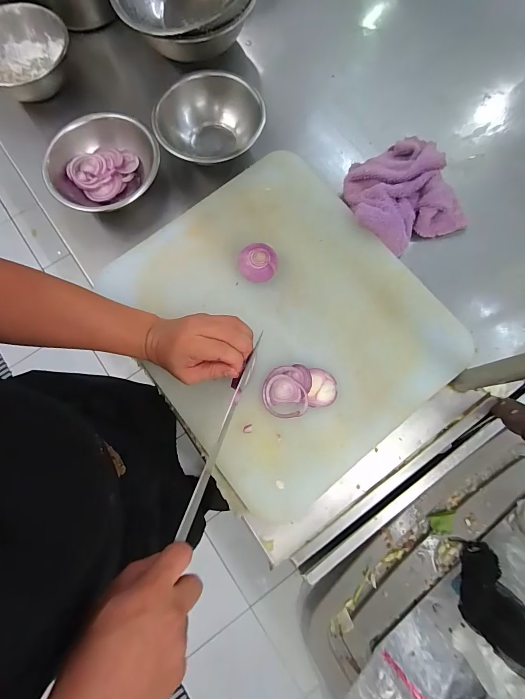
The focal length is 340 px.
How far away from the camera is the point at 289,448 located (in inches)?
15.60

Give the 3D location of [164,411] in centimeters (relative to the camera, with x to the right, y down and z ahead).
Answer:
(-18.3, 11.5, 63.2)

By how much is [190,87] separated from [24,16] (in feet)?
0.944

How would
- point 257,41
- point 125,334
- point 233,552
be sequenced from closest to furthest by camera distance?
1. point 125,334
2. point 257,41
3. point 233,552

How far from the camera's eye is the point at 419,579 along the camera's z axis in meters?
0.486

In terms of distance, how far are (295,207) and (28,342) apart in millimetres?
361

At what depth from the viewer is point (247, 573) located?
118.2 cm

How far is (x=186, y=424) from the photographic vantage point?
0.419m

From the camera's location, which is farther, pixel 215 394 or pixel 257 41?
pixel 257 41

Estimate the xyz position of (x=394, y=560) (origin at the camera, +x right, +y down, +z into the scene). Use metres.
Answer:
(0.192, 0.308, 0.493)

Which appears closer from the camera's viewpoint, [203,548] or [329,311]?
[329,311]

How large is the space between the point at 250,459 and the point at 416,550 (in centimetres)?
31.0

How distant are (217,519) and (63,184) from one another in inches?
47.12

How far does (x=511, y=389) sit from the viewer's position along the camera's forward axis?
44.0cm

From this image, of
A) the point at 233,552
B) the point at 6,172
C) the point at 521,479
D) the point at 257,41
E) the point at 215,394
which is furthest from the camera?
the point at 6,172

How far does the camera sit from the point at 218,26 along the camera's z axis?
471mm

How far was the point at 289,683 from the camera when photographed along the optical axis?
3.487 feet

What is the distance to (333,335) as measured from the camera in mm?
426

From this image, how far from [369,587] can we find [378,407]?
0.283 meters

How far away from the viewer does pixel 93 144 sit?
48.5 centimetres

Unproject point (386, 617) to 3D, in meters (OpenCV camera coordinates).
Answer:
(0.172, 0.373, 0.470)

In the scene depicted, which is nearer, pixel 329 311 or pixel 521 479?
pixel 329 311
